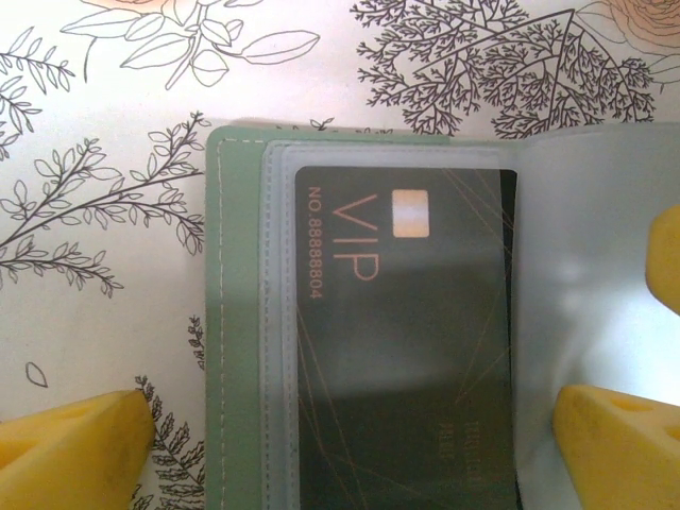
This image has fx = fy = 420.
Question: How far apart are pixel [656, 291] and pixel [335, 135] in real space, point to point? Measure in cm. Reply in plain English.
Answer: My estimate is 7.5 cm.

Question: Depth estimate for the black VIP credit card at [405, 340], please. Measure in cm. Reply in plain English.
Answer: Its depth is about 9.2 cm.

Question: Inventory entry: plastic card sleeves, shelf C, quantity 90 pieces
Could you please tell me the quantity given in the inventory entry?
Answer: 90 pieces

Question: Report the depth value at pixel [482, 16]. Measure in cm. Reply in plain English.
Answer: It's about 11.2 cm away.

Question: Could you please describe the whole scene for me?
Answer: A green holder with clear, cloudy plastic sleeves lies open on a white surface printed with leafy branches and orange flowers. A dark card marked "VIP" sits in one of the sleeves, turned on its side. Yellow gripper parts are visible at the left and right edges of the view.

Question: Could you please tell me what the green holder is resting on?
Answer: The green holder is on a white surface with a botanical print.

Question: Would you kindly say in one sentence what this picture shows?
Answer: The picture shows a close-up of an open green card holder with a dark card in a plastic sleeve, seen between yellow gripper fingers.

